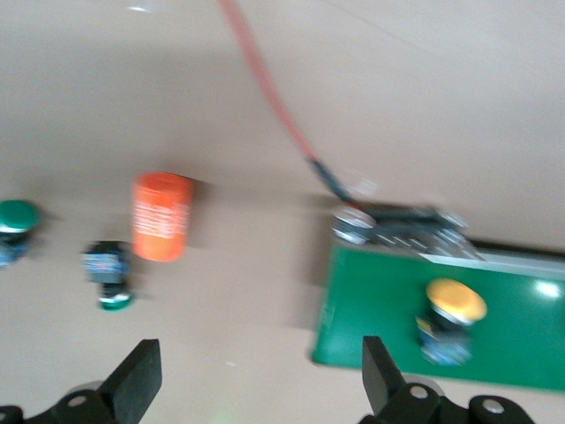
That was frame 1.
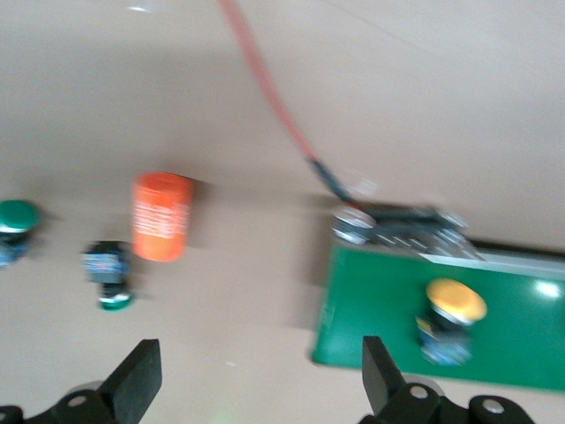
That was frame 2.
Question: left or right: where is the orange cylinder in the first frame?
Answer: left

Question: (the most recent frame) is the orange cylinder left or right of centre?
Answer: left

